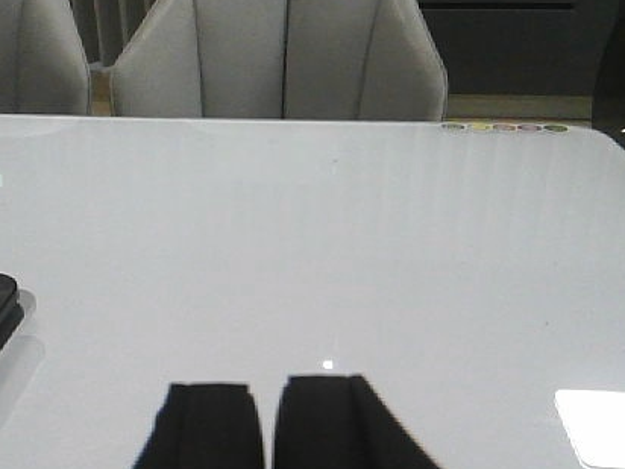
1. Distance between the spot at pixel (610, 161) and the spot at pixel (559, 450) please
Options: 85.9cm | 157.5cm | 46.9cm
46.9cm
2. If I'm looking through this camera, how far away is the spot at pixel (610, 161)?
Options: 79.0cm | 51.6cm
79.0cm
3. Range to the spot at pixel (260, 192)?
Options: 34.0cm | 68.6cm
68.6cm
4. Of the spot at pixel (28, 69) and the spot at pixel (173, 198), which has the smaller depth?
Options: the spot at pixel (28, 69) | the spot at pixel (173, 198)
the spot at pixel (173, 198)
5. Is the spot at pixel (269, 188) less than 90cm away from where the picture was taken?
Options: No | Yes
Yes
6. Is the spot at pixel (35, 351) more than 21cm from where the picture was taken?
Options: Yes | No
Yes
